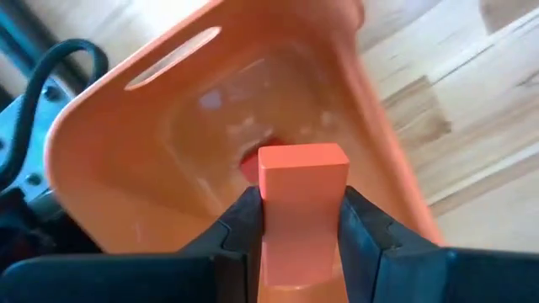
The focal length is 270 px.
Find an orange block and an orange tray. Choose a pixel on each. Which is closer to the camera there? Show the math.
Orange block: at (301, 169), depth ≈ 8.4 cm
Orange tray: at (263, 82), depth ≈ 17.4 cm
Comparison: 8.4 < 17.4
Closer to the camera: orange block
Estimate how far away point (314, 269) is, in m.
0.102
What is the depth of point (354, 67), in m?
0.164
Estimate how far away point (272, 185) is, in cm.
8.5
